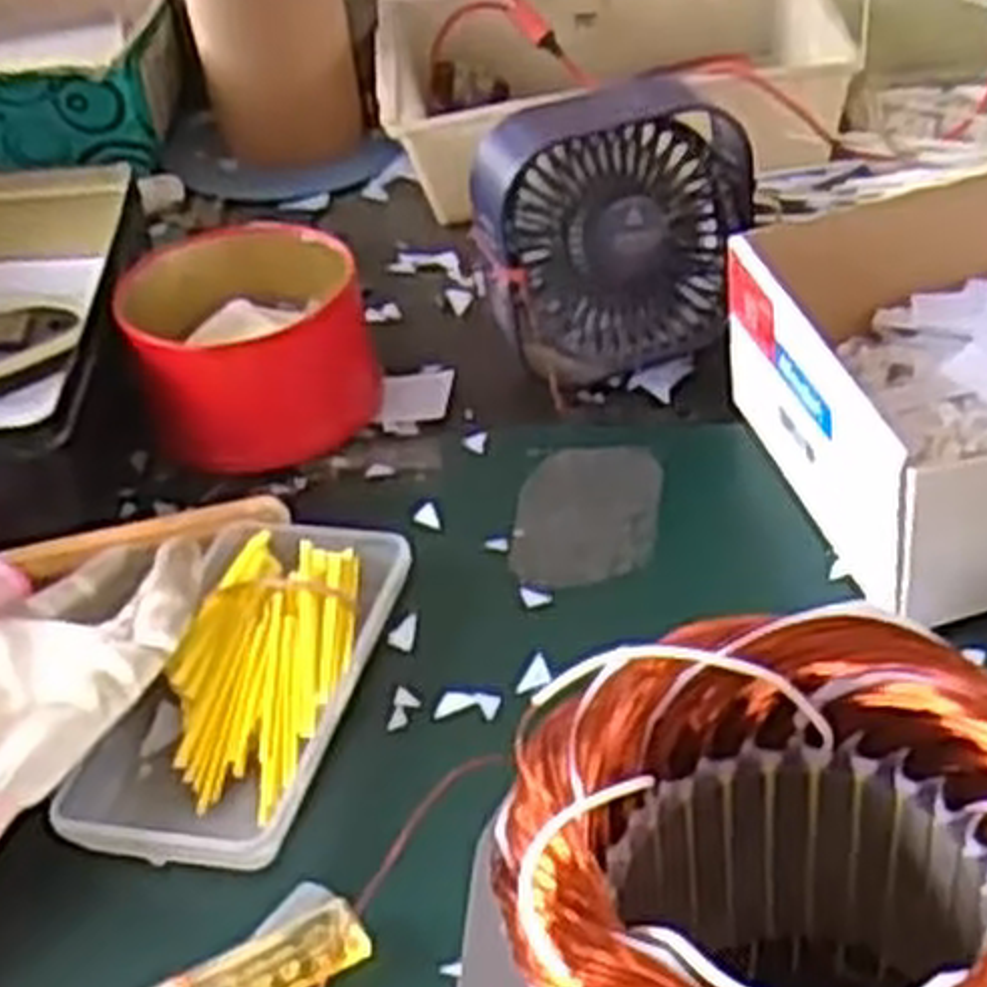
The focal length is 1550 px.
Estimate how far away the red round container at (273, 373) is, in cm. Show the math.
Edges: (125, 343), (374, 344)
Physical size ≈ 11.0 cm
Size in the image = √((374 − 125)² + (344 − 343)²) = 249 px
Depth = focal length × physical size / size in the image = 1550 × 11.0 / 249 = 68.5 cm
